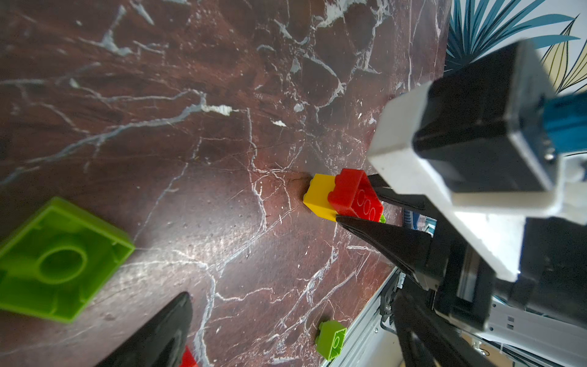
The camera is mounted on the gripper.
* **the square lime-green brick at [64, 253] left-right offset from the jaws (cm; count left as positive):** +9
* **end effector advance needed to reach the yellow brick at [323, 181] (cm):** 11
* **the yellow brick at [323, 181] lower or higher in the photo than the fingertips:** higher
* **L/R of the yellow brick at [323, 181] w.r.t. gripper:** right
